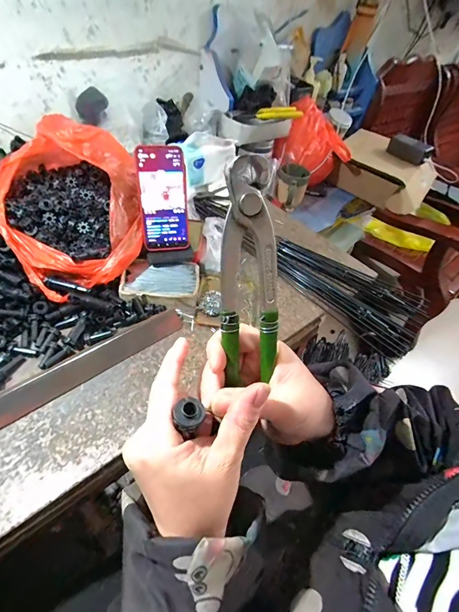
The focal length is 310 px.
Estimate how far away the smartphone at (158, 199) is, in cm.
51.7
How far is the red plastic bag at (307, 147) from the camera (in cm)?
89.5
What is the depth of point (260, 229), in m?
0.19
